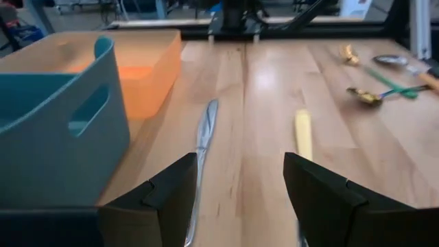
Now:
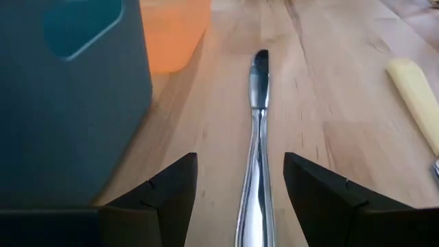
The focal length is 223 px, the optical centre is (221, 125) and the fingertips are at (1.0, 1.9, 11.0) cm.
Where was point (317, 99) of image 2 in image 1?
[243, 139]
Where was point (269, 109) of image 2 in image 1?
[209, 148]
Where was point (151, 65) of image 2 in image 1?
[130, 113]
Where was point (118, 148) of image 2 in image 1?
[104, 178]
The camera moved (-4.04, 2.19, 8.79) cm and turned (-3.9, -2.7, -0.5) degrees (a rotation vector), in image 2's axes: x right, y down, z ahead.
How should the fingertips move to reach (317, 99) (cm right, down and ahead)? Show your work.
Same point in image 1: (243, 139)
Lens distortion: small
Without the rotation = (243, 139) rotated by (3.9, 2.7, 0.5) degrees = (254, 124)
Disparity in x = 254 - 317 = -63 px
Pixels from centre = 254 - 221 = 33 px
Depth = (focal length * move right - pixels from centre * move ahead) / disparity = (223 * (-4.04) - 33 * 8.79) / (-63) = (-900.92 - 290.07) / (-63) = -1190.99 / (-63) = 18.9 cm
Right of the camera = (x - centre x) * depth / focal length = (317 - 221) * 18.9 / 223 = 8.1 cm
Down from the camera = (y - centre y) * depth / focal length = (99 - 125) * 18.9 / 223 = -2.2 cm
From the fingertips = (right, down, depth) - fingertips = (8.1, -2.2, 18.9) - (1.0, 1.9, 11.0) = (7.1, -4.1, 7.9) cm
Between the fingers? no
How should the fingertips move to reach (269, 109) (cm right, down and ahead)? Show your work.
Same point in image 1: (209, 148)
Lens distortion: small
Without the rotation = (209, 148) rotated by (3.9, 2.7, 0.5) degrees = (219, 133)
Disparity in x = 219 - 269 = -50 px
Pixels from centre = 219 - 221 = -2 px
Depth = (focal length * move right - pixels from centre * move ahead) / disparity = (223 * (-4.04) - (-2) * 8.79) / (-50) = (-900.92 - (-17.58)) / (-50) = -883.34 / (-50) = 17.7 cm
Right of the camera = (x - centre x) * depth / focal length = (269 - 221) * 17.7 / 223 = 3.8 cm
Down from the camera = (y - centre y) * depth / focal length = (109 - 125) * 17.7 / 223 = -1.3 cm
From the fingertips = (right, down, depth) - fingertips = (3.8, -1.3, 17.7) - (1.0, 1.9, 11.0) = (2.8, -3.2, 6.7) cm
Between the fingers? no
